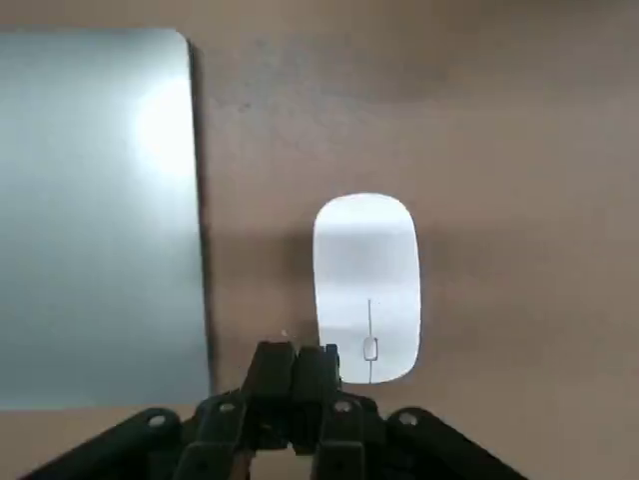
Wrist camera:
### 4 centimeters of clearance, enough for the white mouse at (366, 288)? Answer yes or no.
no

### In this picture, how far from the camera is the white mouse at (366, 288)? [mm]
214

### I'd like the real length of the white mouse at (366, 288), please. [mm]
110

